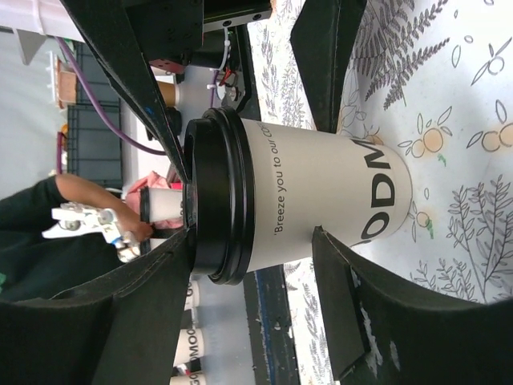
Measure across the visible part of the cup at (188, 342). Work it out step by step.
Real size ≈ 6.8 cm
Endpoints: (188, 329), (188, 361)
Size in pixels = 361 - 329 = 32 px
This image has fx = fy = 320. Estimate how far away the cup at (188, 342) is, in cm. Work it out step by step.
Distance = focal length * real size / size in pixels = 320 * 6.8 / 32 = 68.0 cm
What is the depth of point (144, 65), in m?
0.137
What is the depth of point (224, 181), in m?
0.129
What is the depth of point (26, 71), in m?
2.341
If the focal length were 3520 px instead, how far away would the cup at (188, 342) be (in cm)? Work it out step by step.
Distance = focal length * real size / size in pixels = 3520 * 6.8 / 32 = 748.0 cm
